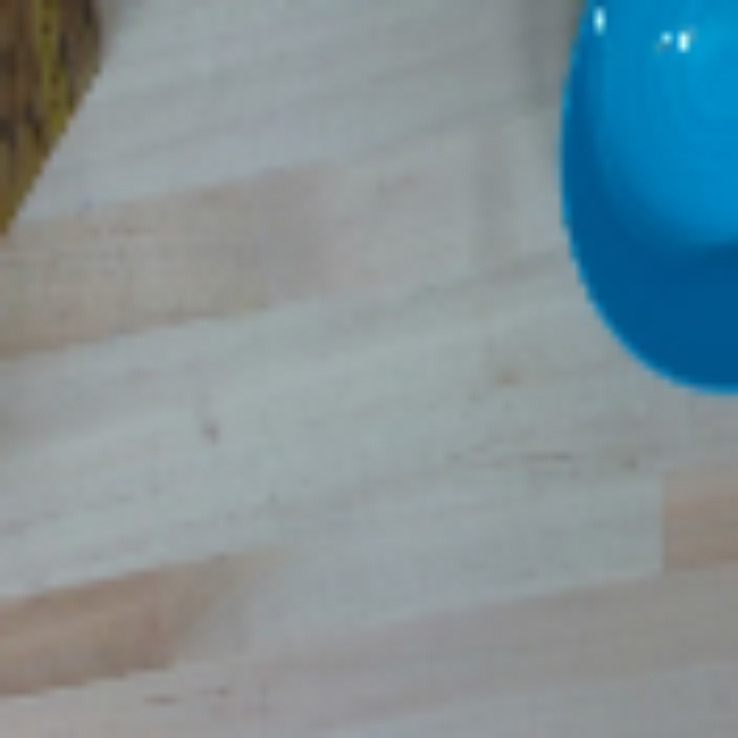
Pixel x=465, y=314 — depth? (in centimeters)

roughly 37.7 cm

Work out how far pixel x=104, y=62 is from the camera's viewpoint. (in centimeters)

roughly 35.7 cm

What is the distance between the camera and pixel x=532, y=633? (in centimeters)

roughly 41.5 cm

Pixel x=532, y=633 is how far from pixel x=180, y=700? (in centimeters)

roughly 14.5 cm

Pixel x=163, y=155 is how far from the camera? (in centimeters)

roughly 36.5 cm

distance pixel x=62, y=666 and pixel x=532, y=532
(in centimeters)

roughly 19.3 cm

Between pixel x=163, y=155 and pixel x=104, y=62, what's the distance? (in centimeters)

roughly 2.9 cm

I want to know how far pixel x=62, y=666 is from the camera. (in centimeters)

roughly 42.9 cm

